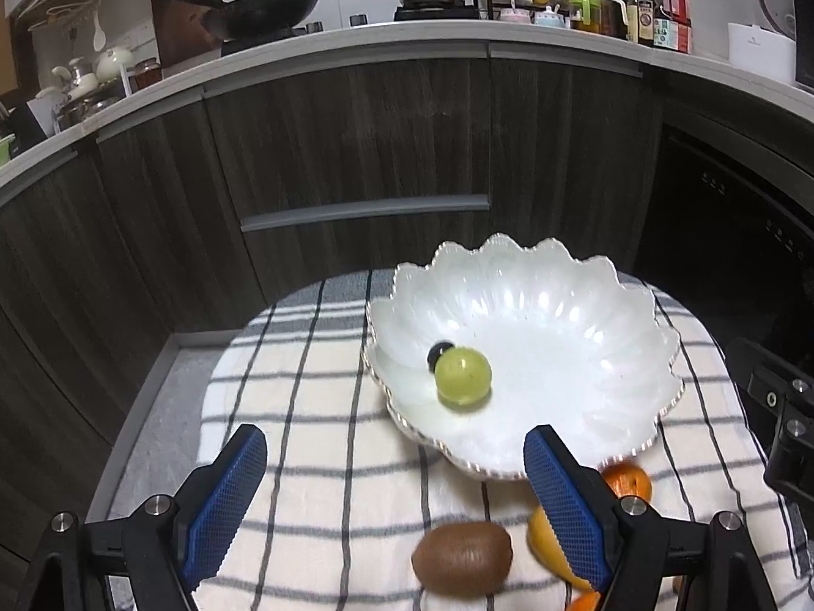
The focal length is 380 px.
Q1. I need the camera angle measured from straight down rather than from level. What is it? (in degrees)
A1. ~52 deg

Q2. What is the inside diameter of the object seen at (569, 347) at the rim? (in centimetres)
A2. ~26.7 cm

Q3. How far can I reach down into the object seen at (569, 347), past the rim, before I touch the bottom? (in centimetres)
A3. ~6.1 cm

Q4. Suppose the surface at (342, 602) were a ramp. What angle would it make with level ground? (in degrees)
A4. ~0 deg

